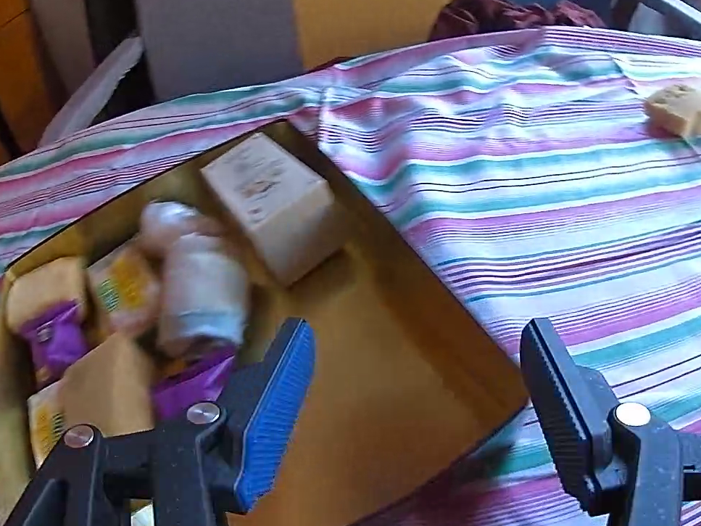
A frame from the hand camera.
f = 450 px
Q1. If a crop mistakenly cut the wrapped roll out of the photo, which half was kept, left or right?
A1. right

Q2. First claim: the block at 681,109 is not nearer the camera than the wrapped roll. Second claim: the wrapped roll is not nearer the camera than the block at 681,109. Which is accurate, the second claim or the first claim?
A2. the first claim

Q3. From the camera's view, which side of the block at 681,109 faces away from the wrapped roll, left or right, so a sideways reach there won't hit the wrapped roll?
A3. right

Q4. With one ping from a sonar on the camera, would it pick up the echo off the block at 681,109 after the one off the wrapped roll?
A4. yes

